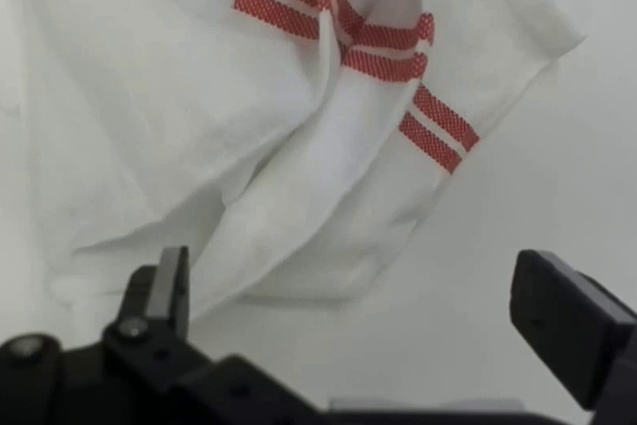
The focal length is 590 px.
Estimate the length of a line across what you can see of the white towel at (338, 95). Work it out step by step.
Real size ≈ 23.7 cm
Edge pixels: (27, 123), (532, 78)
Size in pixels = √((532 − 27)² + (123 − 78)²) = 507 px
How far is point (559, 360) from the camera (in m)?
0.139
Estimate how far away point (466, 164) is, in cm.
29.2
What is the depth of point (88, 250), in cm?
25.5
